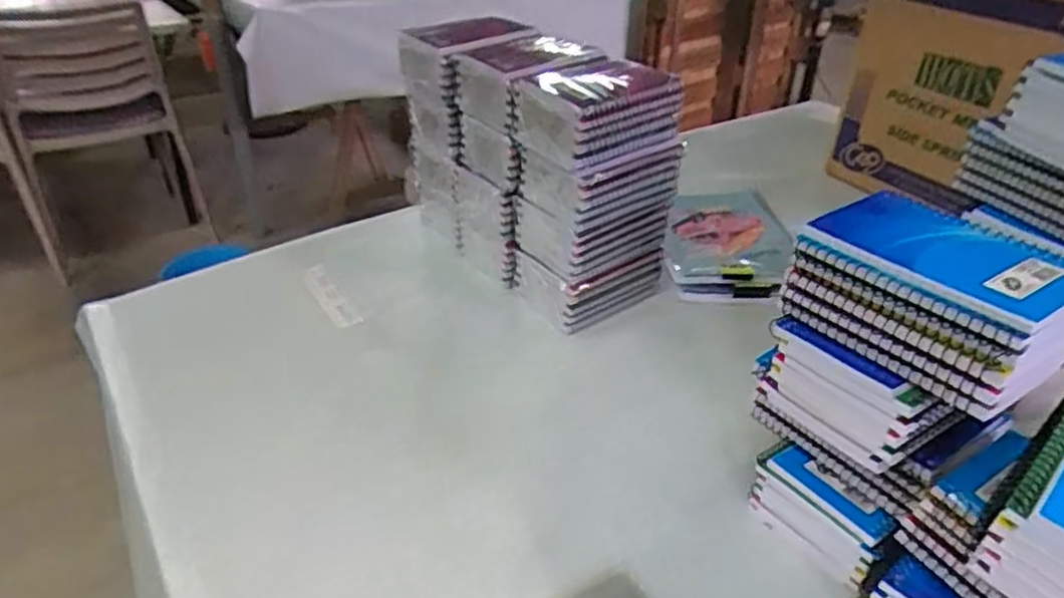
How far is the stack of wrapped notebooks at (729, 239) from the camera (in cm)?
81.0
